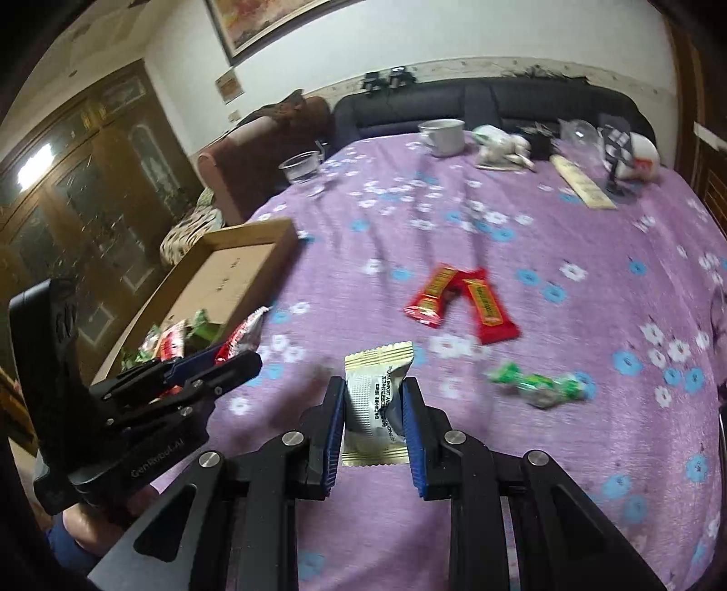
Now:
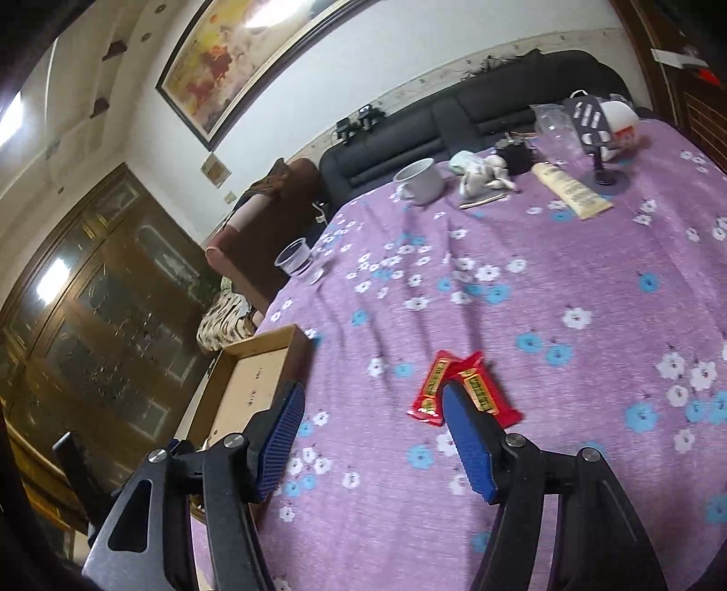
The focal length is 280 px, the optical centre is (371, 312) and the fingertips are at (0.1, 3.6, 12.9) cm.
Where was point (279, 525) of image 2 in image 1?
[228, 418]
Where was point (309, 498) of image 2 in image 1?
[271, 388]
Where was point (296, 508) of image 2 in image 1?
[252, 399]
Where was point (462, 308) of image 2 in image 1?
[470, 235]
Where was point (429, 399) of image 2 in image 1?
[428, 299]
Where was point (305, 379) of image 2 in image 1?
[288, 272]
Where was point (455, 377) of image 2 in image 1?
[459, 283]
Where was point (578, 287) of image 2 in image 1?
[576, 251]
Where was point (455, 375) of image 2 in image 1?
[459, 282]
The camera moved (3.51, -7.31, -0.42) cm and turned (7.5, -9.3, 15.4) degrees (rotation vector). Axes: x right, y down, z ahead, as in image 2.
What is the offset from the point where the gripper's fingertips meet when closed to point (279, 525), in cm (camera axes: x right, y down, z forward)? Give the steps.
In image 1: (228, 418)
Lens distortion: too large to triangulate
Estimated depth ≈ 21.7 cm
Right of the camera ≈ -9.6 cm
Down from the camera ≈ 22.1 cm
Offset = (right, down, depth) - fingertips = (-9.6, 22.1, 21.7) - (0.1, 3.6, 12.9) = (-9.7, 18.5, 8.8) cm
If I closed now, would that point be between the fingertips? no
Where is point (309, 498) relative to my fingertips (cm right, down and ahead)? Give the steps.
In image 1: (271, 388)
Lens distortion: too large to triangulate
Estimated depth ≈ 22.9 cm
Right of the camera ≈ -6.1 cm
Down from the camera ≈ 18.4 cm
Offset = (right, down, depth) - fingertips = (-6.1, 18.4, 22.9) - (0.1, 3.6, 12.9) = (-6.2, 14.8, 10.0) cm
If I closed now, would that point be between the fingertips? no
